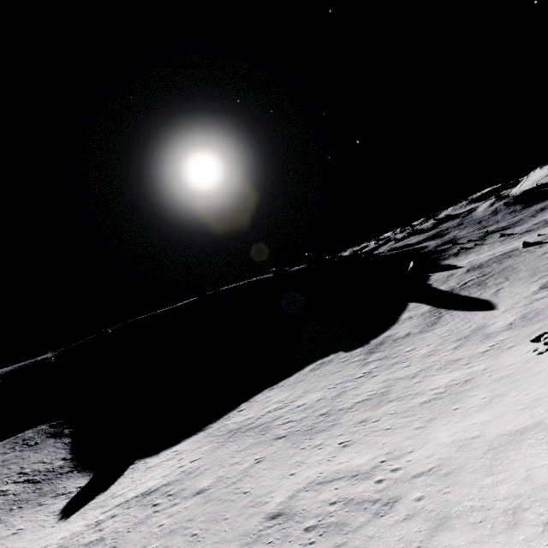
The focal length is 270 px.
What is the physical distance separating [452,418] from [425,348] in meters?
15.4

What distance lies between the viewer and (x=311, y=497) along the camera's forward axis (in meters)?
13.3

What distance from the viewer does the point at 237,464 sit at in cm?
2022

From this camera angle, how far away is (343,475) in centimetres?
1390

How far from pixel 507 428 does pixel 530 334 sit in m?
13.1

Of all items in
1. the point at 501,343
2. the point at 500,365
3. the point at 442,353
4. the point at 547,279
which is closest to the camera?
the point at 500,365

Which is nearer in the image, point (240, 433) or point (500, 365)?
point (500, 365)

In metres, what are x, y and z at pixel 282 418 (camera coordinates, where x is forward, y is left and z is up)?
(25.81, -0.77, -13.59)

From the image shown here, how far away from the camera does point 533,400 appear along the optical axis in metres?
12.7

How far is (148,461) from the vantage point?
104 ft

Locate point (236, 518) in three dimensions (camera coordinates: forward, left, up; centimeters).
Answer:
(1409, 191, -1257)

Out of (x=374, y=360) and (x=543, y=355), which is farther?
(x=374, y=360)

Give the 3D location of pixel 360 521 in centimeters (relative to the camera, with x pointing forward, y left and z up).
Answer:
(1069, -339, -967)

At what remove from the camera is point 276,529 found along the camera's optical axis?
1220 centimetres

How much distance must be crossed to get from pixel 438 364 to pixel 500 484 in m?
15.5

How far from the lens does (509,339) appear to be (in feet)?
71.2

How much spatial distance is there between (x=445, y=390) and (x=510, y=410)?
5844 mm

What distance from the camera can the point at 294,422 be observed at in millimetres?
23438

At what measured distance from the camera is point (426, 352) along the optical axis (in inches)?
1081

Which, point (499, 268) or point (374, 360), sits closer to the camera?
point (374, 360)

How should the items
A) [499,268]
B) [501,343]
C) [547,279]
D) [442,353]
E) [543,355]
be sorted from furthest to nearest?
1. [499,268]
2. [547,279]
3. [442,353]
4. [501,343]
5. [543,355]

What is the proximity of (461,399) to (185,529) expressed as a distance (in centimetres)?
1732

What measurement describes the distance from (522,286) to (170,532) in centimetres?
4136
